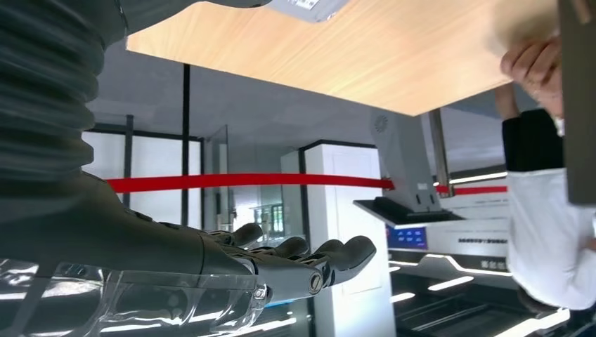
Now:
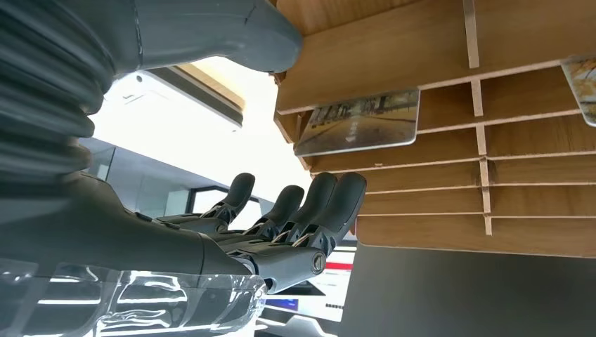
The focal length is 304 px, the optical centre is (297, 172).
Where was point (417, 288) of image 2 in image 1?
out of view
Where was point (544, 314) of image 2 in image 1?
out of view
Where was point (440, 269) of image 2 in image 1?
out of view
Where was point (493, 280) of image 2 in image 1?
out of view
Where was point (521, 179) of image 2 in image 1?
out of view
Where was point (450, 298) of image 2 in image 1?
out of view
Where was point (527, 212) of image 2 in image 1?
out of view
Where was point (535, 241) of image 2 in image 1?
out of view
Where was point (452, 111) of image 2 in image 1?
out of view
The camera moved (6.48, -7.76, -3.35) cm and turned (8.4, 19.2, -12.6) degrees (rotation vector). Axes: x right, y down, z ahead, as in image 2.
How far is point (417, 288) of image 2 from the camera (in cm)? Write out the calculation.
Same point in image 1: out of view, so can't triangulate
Estimated depth ≈ 28.1 cm
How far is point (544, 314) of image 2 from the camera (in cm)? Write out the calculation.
Same point in image 1: out of view, so can't triangulate
Estimated depth ≈ 22.8 cm
